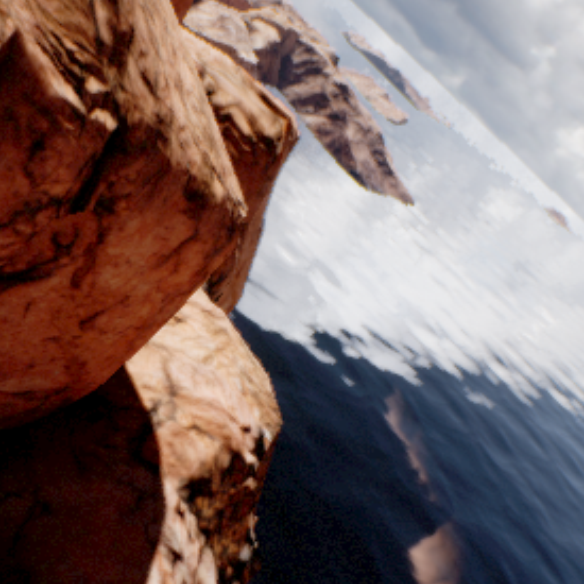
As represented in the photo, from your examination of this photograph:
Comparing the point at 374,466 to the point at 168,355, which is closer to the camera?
the point at 168,355

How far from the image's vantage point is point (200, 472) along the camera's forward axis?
67.3 feet

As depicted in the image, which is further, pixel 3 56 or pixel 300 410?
pixel 300 410

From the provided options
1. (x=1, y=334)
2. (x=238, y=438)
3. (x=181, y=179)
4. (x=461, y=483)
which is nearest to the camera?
(x=1, y=334)

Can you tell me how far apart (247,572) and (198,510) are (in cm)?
360

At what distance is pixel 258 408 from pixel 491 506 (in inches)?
2263

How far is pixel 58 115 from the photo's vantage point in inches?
399

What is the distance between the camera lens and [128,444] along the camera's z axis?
19.8 m

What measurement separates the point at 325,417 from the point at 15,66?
55.7 meters

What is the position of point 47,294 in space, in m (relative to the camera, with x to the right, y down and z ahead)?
(-5.24, 0.05, 13.93)

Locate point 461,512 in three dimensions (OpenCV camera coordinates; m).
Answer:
(15.89, 21.74, 68.45)

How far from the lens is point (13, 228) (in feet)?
35.0

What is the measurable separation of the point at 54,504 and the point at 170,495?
12.0ft

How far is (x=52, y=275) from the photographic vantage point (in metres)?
13.6

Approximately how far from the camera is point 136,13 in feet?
42.4

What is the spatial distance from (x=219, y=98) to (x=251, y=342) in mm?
30473

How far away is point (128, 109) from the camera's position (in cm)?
1251

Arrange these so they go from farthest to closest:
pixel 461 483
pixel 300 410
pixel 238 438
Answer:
pixel 461 483
pixel 300 410
pixel 238 438

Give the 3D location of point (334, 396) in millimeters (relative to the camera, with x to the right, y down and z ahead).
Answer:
(3675, 10317, 66930)

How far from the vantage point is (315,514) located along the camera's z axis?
166 ft

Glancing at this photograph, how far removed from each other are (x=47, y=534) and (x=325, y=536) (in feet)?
118

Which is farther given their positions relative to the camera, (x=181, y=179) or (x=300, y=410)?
(x=300, y=410)

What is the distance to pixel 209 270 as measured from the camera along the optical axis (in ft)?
61.4
